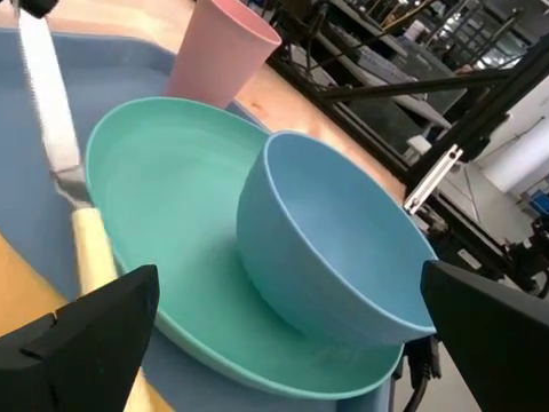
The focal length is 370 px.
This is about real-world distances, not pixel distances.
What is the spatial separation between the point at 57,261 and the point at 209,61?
223mm

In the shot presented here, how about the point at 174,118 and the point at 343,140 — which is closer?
the point at 174,118

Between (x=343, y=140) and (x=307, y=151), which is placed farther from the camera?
(x=343, y=140)

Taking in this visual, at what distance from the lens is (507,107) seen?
1.983ft

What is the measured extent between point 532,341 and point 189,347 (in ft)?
0.425

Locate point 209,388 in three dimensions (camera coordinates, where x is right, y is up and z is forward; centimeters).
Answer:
(-3.2, -9.1, 18.2)

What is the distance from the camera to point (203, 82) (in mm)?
347

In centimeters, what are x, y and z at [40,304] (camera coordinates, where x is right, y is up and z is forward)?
(-9.9, -4.2, 14.9)

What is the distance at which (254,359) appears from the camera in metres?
0.209

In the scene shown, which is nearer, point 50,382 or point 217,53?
point 50,382

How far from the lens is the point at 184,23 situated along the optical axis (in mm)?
586

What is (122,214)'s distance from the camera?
0.735 feet

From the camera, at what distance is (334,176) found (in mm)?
296

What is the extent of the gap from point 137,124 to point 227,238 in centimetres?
10.6

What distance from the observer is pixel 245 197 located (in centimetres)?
22.1

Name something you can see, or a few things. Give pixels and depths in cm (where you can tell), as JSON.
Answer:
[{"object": "knife", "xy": [45, 109]}, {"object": "cream handle", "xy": [90, 247]}, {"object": "blue bowl", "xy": [329, 247], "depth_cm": 29.6}]

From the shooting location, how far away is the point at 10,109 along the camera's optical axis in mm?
228

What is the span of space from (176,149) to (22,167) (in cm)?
11.8
